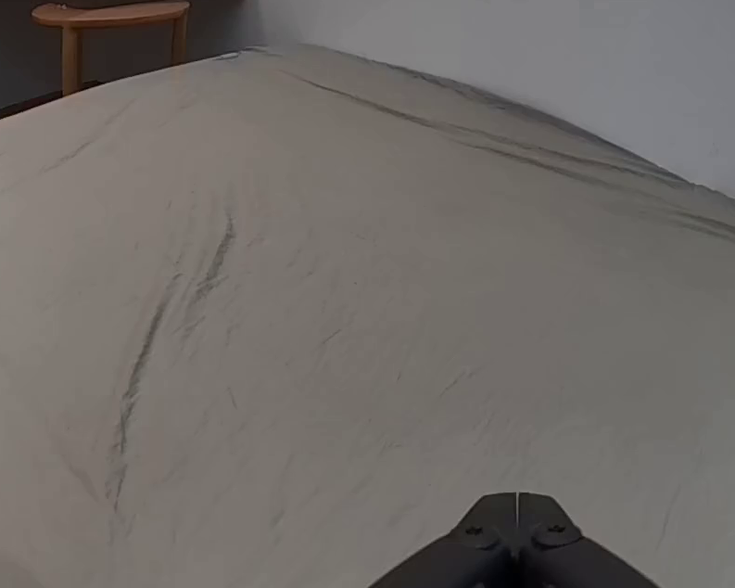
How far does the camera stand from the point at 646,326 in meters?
0.598

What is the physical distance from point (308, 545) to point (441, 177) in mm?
652

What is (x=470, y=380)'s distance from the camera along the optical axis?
499 mm

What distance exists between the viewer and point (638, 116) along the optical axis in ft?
3.634

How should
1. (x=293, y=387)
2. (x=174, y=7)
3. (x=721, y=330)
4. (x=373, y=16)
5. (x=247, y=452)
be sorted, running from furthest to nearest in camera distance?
(x=373, y=16) → (x=174, y=7) → (x=721, y=330) → (x=293, y=387) → (x=247, y=452)

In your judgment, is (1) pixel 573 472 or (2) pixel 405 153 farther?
(2) pixel 405 153

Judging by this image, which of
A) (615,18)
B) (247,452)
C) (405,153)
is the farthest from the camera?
(615,18)

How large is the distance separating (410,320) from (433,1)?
1065 millimetres

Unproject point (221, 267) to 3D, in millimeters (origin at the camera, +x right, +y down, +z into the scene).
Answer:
(-166, -28, 587)

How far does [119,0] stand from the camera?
1.202 meters

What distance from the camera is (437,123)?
1058 millimetres

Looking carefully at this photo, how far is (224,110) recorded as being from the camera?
3.162 feet

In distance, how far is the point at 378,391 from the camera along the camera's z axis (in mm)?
474

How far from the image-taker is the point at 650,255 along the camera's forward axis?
751mm

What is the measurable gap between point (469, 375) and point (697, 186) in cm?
95.6

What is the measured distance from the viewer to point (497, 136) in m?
1.065

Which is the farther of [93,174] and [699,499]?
[93,174]

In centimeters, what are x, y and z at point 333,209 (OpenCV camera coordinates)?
(-4.9, -11.5, 72.2)

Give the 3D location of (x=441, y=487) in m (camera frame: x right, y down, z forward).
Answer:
(0.053, 0.154, 0.399)

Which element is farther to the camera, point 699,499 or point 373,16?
point 373,16

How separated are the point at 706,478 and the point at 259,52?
140.4cm

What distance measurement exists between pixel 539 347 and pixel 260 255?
0.335 m

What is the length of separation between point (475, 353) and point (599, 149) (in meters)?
0.837
